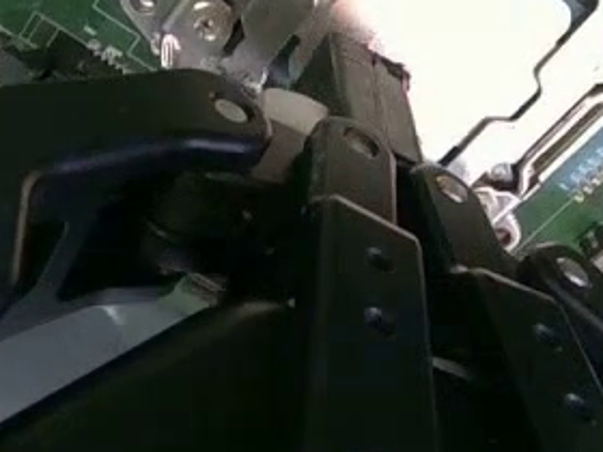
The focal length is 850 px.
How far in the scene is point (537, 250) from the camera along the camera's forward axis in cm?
12.3

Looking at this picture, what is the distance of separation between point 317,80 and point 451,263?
0.178ft

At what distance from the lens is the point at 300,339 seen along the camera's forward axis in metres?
0.081

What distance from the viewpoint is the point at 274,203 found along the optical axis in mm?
114

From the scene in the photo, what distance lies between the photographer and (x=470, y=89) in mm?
168

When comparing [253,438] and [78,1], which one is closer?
[253,438]

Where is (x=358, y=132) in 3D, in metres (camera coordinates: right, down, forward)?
(0.008, -0.014, 0.125)

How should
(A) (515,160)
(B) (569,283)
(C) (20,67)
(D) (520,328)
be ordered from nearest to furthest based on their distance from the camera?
(D) (520,328) → (B) (569,283) → (C) (20,67) → (A) (515,160)

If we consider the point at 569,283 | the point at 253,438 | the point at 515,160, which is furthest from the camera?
the point at 515,160

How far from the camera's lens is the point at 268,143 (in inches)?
4.49

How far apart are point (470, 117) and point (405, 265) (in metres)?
0.083

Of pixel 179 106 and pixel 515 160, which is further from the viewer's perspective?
pixel 515 160

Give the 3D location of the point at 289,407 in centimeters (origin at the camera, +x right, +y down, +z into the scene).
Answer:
(-0.1, 1.5, 7.3)

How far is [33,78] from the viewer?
0.154 meters

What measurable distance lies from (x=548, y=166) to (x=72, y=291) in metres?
0.114

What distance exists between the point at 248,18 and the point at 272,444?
0.342 ft

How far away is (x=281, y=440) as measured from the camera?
7.2 cm

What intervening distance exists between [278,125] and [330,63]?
2.6 centimetres

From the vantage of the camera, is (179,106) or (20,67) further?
(20,67)

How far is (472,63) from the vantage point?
0.164 metres

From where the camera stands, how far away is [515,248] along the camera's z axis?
0.200 meters

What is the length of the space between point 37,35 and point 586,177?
0.122m

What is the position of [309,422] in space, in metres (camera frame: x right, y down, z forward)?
(0.001, 0.015, 0.069)
